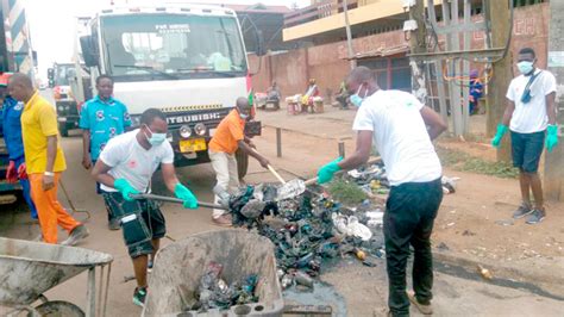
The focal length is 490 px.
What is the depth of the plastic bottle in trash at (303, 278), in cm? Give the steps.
Endpoints: (294, 274), (313, 284)
Physical size ≈ 19.5 cm
Size in pixels = √((313 − 294)² + (284 − 274)²) = 21 px
Distance from the camera = focal length × physical size ÷ size in pixels = 490 × 19.5 ÷ 21 = 455.0 cm
